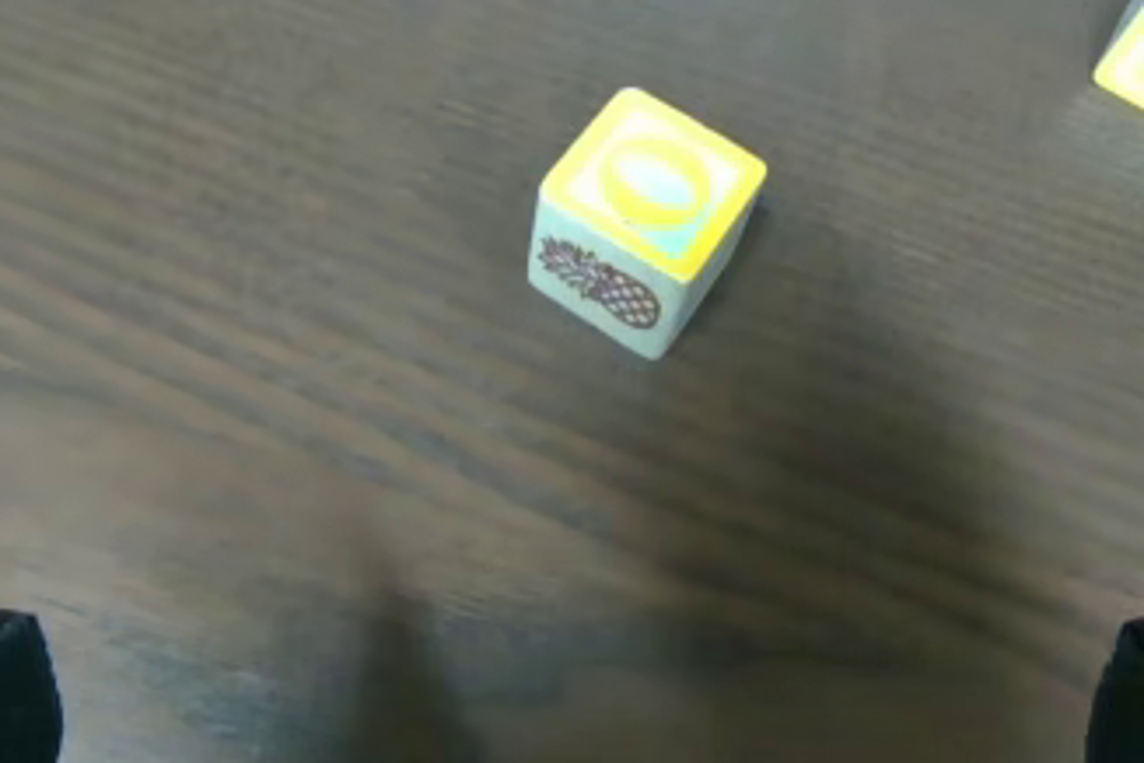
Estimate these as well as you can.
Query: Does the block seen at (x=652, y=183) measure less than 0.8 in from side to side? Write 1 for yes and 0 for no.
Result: 0
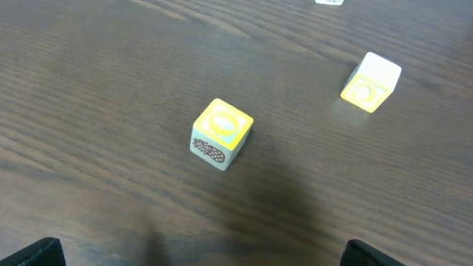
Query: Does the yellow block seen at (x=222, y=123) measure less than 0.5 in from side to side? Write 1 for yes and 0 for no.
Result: 0
